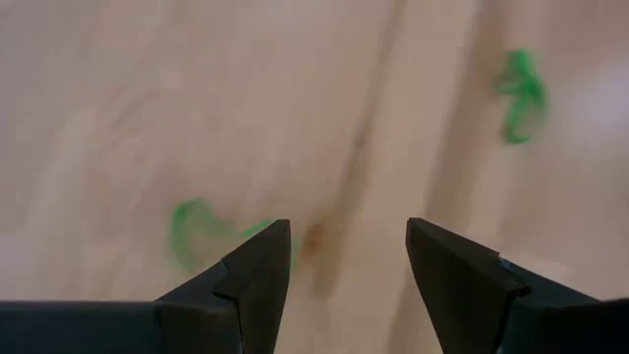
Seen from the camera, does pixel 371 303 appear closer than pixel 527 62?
Yes

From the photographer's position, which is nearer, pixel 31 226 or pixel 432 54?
pixel 31 226

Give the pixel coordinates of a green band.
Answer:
(205, 229)

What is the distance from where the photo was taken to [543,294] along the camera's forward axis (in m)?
0.06

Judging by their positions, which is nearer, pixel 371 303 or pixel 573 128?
pixel 371 303

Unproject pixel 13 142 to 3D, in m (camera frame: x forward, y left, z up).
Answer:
(0.148, 0.143, 0.018)

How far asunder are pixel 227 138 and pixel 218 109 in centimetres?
1.5

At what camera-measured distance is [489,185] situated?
18.2 centimetres

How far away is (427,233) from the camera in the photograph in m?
0.09

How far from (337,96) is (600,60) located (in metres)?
0.17

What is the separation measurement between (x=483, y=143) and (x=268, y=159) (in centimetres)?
12.2

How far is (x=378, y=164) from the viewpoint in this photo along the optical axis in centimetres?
17.3

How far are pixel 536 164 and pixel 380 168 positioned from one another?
0.316 feet

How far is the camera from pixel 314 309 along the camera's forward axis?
165 millimetres

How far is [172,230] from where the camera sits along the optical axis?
0.512 ft

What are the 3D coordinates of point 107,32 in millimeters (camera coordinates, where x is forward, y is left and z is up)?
(157, 104, 73)

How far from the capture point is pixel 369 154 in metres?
0.17

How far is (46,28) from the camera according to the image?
153 mm
